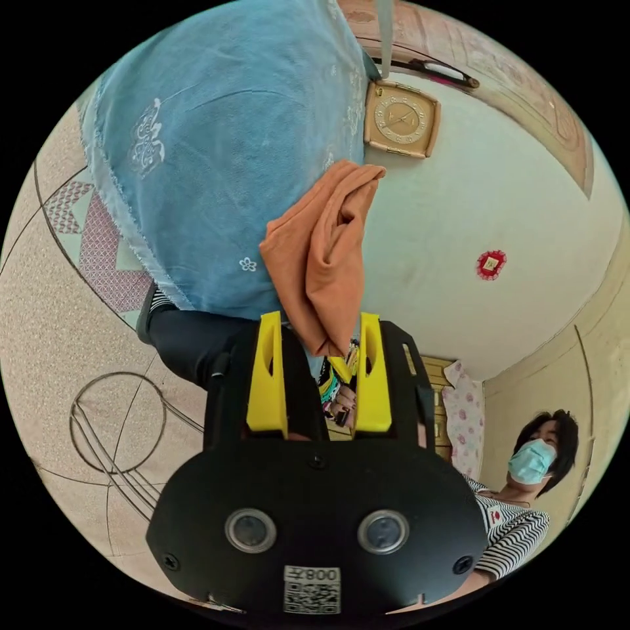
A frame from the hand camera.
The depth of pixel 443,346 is 2.10 m.
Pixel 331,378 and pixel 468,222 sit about 1.45 m from each other.
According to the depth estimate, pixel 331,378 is 1.06 m from the camera.
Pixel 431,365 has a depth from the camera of 2.24 m.
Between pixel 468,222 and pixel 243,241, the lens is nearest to pixel 243,241.
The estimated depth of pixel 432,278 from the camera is 1.43 m.
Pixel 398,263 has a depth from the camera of 1.43 m.
